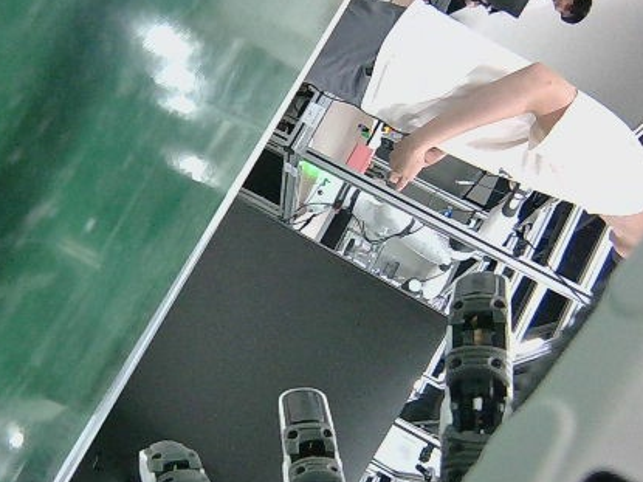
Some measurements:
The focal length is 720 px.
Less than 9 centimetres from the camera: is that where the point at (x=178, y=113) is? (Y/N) N.
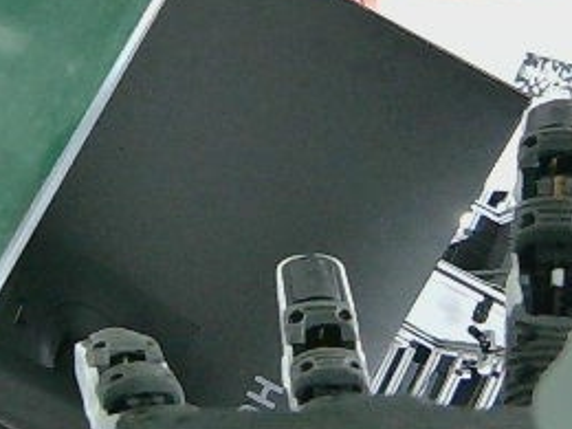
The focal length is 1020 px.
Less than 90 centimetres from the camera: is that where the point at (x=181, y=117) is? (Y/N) Y.
